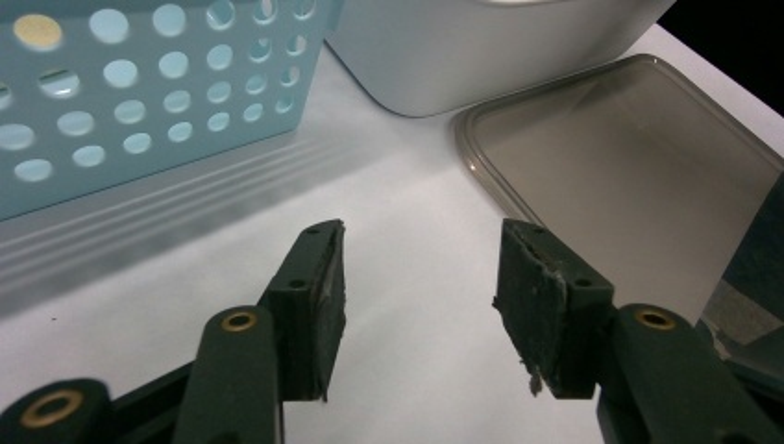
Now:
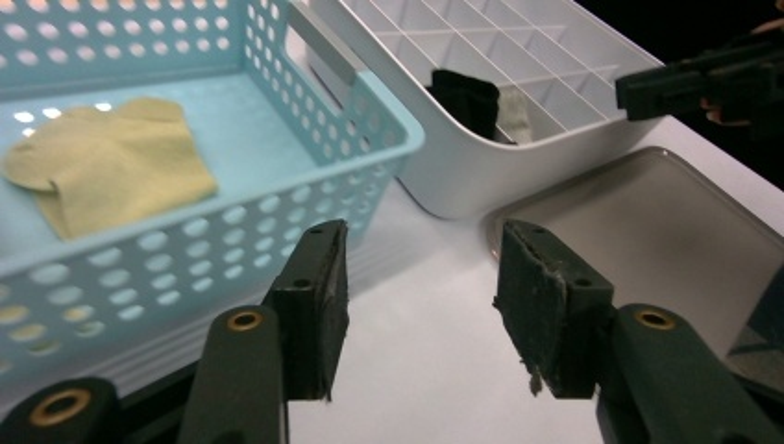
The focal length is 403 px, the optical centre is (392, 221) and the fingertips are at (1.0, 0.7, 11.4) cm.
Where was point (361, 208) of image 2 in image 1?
[285, 80]
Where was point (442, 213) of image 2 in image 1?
[400, 109]
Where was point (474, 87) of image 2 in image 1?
out of view
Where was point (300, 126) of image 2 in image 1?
out of view
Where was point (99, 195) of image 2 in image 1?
out of view
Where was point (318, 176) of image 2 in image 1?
out of view
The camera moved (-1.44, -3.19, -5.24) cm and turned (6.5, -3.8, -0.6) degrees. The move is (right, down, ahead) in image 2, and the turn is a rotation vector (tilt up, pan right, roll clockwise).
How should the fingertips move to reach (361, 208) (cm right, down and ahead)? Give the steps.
Same point in image 1: (285, 80)
Lens distortion: small
With the camera's turn undone = (285, 80) rotated by (-6.5, 3.8, 0.6) degrees = (317, 130)
Disparity in y = 130 - 208 = -78 px
Pixels from centre = 130 - 221 = -91 px
Depth = (focal length * move down - pixels from centre * move ahead) / disparity = (403 * (-3.19) - (-91) * (-5.24)) / (-78) = (-1285.57 - 476.84) / (-78) = -1762.41 / (-78) = 22.6 cm
Right of the camera = (x - centre x) * depth / focal length = (361 - 392) * 22.6 / 403 = -1.7 cm
Down from the camera = (y - centre y) * depth / focal length = (208 - 221) * 22.6 / 403 = -0.7 cm
Offset = (right, down, depth) - fingertips = (-1.7, -0.7, 22.6) - (1.0, 0.7, 11.4) = (-2.7, -1.4, 11.2) cm
Between the fingers? no
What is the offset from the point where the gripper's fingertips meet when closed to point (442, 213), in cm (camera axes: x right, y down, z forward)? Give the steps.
Same point in image 1: (400, 109)
Lens distortion: small
With the camera's turn undone = (400, 109) rotated by (-6.5, 3.8, 0.6) degrees = (427, 157)
Disparity in y = 157 - 213 = -56 px
Pixels from centre = 157 - 221 = -64 px
Depth = (focal length * move down - pixels from centre * move ahead) / disparity = (403 * (-3.19) - (-64) * (-5.24)) / (-56) = (-1285.57 - 335.36) / (-56) = -1620.93 / (-56) = 28.9 cm
Right of the camera = (x - centre x) * depth / focal length = (442 - 392) * 28.9 / 403 = 3.6 cm
Down from the camera = (y - centre y) * depth / focal length = (213 - 221) * 28.9 / 403 = -0.6 cm
Offset = (right, down, depth) - fingertips = (3.6, -0.6, 28.9) - (1.0, 0.7, 11.4) = (2.6, -1.3, 17.5) cm
Between the fingers? no
